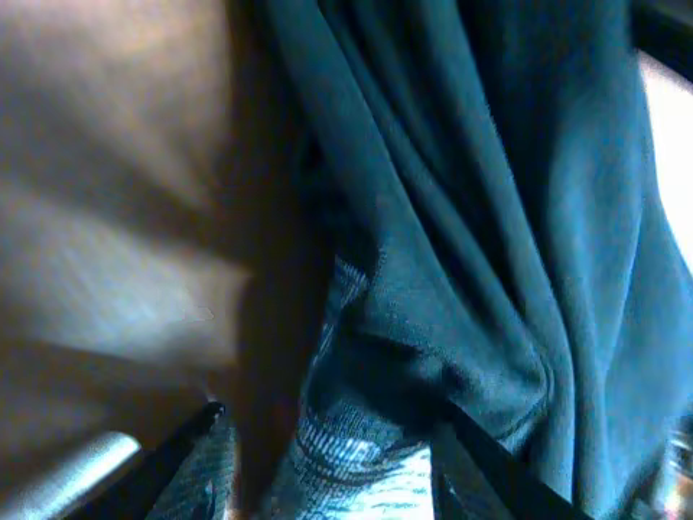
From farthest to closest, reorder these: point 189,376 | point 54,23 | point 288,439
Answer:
point 288,439, point 189,376, point 54,23

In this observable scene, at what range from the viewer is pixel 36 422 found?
0.234 feet

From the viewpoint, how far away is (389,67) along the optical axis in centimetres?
10.1

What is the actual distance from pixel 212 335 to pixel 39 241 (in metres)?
0.037

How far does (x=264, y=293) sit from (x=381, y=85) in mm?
52

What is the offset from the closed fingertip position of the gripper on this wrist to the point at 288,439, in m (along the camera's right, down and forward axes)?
(-0.008, 0.009, 0.017)

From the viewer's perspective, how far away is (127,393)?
82 millimetres

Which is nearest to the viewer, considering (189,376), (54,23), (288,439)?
(54,23)

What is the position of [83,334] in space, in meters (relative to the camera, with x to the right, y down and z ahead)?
(-0.044, 0.012, 0.076)

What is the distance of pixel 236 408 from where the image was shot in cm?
10.0

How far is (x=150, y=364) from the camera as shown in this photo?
8.5cm

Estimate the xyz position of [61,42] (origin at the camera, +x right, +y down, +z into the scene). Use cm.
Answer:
(-4.4, -3.4, 6.9)

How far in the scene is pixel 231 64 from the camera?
0.302 ft

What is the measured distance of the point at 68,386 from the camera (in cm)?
7.4

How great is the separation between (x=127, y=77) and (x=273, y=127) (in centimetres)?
3.2

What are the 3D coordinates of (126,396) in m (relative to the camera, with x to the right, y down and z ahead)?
(-0.040, 0.025, 0.082)

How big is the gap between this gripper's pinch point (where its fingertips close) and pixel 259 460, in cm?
2.1

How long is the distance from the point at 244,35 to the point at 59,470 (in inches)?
3.42

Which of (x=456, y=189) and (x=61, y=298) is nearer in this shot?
(x=61, y=298)

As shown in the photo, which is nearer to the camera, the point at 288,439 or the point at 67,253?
the point at 67,253

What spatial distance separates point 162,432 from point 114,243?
3.8 centimetres

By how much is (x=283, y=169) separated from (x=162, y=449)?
0.203 feet

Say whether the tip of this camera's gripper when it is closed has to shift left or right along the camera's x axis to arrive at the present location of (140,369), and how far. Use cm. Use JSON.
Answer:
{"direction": "left", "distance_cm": 3.1}

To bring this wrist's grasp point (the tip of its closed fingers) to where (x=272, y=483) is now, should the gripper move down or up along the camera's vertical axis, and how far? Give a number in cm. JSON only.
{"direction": "down", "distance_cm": 1.9}

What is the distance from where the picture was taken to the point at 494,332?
0.109 metres

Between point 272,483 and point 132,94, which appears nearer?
point 132,94

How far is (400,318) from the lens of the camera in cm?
10.0
